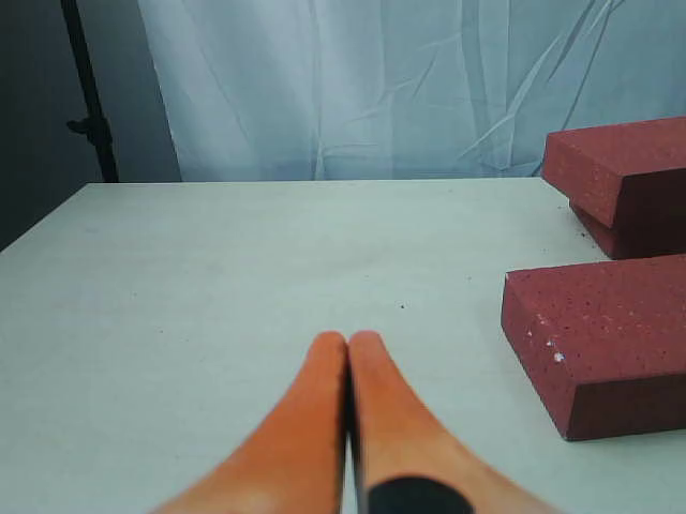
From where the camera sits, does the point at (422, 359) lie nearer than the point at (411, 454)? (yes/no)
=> no
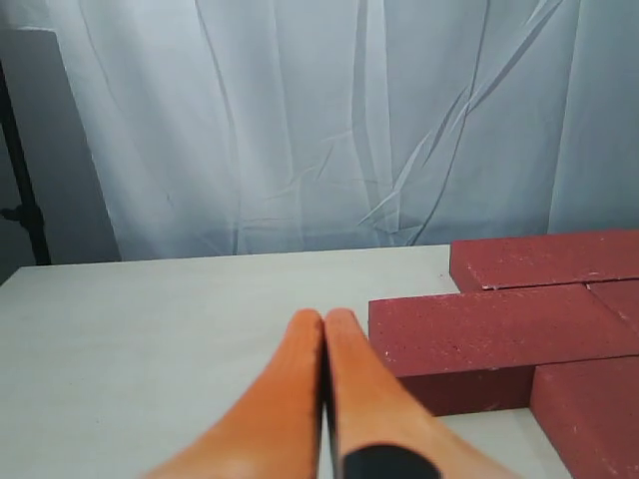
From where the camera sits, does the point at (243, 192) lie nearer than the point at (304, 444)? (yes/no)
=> no
